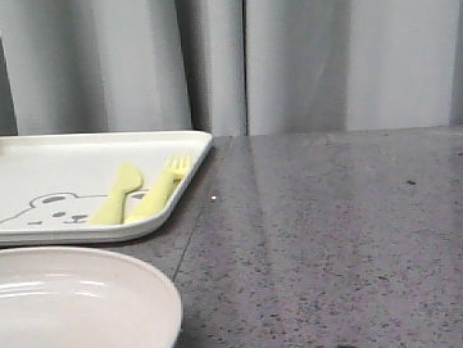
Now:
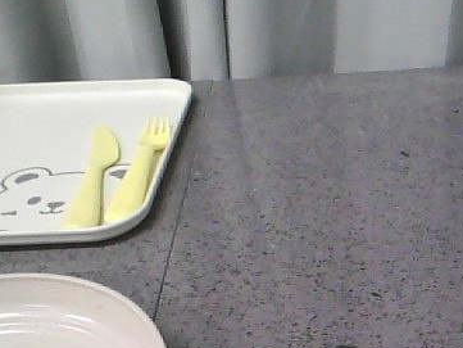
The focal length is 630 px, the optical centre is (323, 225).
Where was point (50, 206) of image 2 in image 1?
[74, 218]
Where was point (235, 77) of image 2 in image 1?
[252, 134]
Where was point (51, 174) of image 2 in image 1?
[77, 197]
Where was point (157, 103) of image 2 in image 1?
[179, 147]
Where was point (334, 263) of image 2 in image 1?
[342, 257]
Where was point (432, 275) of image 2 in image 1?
[437, 264]
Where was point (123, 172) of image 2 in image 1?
[144, 194]
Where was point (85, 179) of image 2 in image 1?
[108, 199]
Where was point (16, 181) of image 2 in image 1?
[43, 202]
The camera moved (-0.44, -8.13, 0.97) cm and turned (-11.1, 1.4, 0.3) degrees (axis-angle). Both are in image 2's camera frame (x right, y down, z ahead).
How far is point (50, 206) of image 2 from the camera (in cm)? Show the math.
Match in image 1: (74, 218)
Lens distortion: small
Without the rotation = (74, 218) rotated by (11.1, -1.4, -0.3) degrees = (50, 95)
Disparity in y = 95 - 206 = -111 px
Pixels from centre = 95 - 225 = -130 px
Depth = (focal length * move down - pixels from centre * move ahead) / disparity = (630 * (-8.13) - (-130) * 0.97) / (-111) = (-5121.9 - (-126.1)) / (-111) = -4995.8 / (-111) = 45.0 cm
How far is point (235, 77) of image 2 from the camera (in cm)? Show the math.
Match in image 1: (252, 134)
Lens distortion: small
Without the rotation = (252, 134) rotated by (11.1, -1.4, -0.3) degrees = (232, 4)
Disparity in y = 4 - 77 = -73 px
Pixels from centre = 4 - 225 = -221 px
Depth = (focal length * move down - pixels from centre * move ahead) / disparity = (630 * (-8.13) - (-221) * 0.97) / (-73) = (-5121.9 - (-214.37)) / (-73) = -4907.53 / (-73) = 67.2 cm
